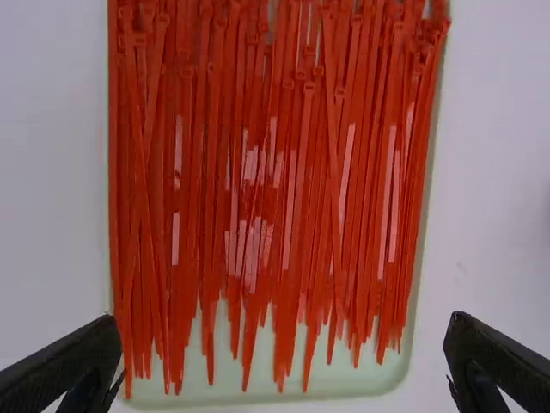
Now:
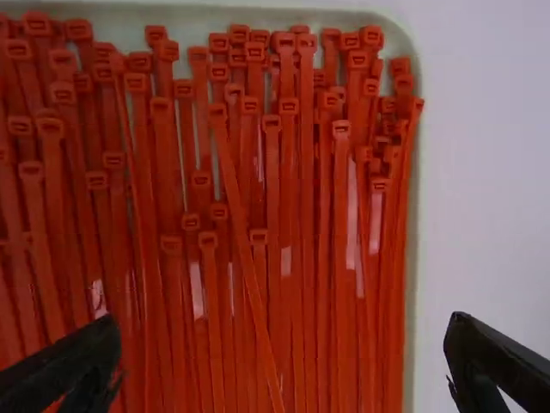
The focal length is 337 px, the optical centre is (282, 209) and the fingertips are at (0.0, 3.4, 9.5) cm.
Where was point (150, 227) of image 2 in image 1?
[278, 73]
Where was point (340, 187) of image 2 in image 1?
[393, 66]
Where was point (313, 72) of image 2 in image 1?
out of view
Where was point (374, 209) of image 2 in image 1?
[413, 86]
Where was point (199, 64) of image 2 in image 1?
out of view
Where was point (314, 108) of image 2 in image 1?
[383, 13]
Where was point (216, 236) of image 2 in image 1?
[314, 85]
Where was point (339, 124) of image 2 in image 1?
[398, 23]
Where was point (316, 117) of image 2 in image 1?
[384, 18]
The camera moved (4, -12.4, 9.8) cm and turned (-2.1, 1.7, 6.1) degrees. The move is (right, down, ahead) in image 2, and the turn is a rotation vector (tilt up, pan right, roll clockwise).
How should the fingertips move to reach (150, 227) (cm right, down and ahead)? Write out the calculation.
In image 1: (278, 73)
Lens distortion: small
With the camera's turn undone = (278, 73) rotated by (2.1, -1.7, -6.1) degrees = (253, 60)
Parallax in y = 60 - 227 = -167 px
Pixels from centre = 60 - 209 = -149 px
Depth = (focal length · move down - pixels from centre · move ahead) / parallax = (337 · (-12.4) - (-149) · 9.8) / (-167) = (-4178.8 - (-1460.2)) / (-167) = -2718.6 / (-167) = 16.3 cm
Right of the camera = (x - centre x) · depth / focal length = (150 - 282) · 16.3 / 337 = -6.4 cm
Down from the camera = (y - centre y) · depth / focal length = (227 - 209) · 16.3 / 337 = 0.9 cm
Offset = (right, down, depth) - fingertips = (-6.4, 0.9, 16.3) - (0.0, 3.4, 9.5) = (-6.4, -2.5, 6.8) cm
Between the fingers? no
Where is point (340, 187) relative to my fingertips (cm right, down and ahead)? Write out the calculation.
In image 1: (393, 66)
Lens distortion: small
With the camera's turn undone = (393, 66) rotated by (2.1, -1.7, -6.1) degrees = (367, 42)
Parallax in y = 42 - 187 = -145 px
Pixels from centre = 42 - 209 = -167 px
Depth = (focal length · move down - pixels from centre · move ahead) / parallax = (337 · (-12.4) - (-167) · 9.8) / (-145) = (-4178.8 - (-1636.6)) / (-145) = -2542.2 / (-145) = 17.5 cm
Right of the camera = (x - centre x) · depth / focal length = (340 - 282) · 17.5 / 337 = 3.0 cm
Down from the camera = (y - centre y) · depth / focal length = (187 - 209) · 17.5 / 337 = -1.1 cm
Offset = (right, down, depth) - fingertips = (3.0, -1.1, 17.5) - (0.0, 3.4, 9.5) = (3.0, -4.5, 8.0) cm
Between the fingers? no
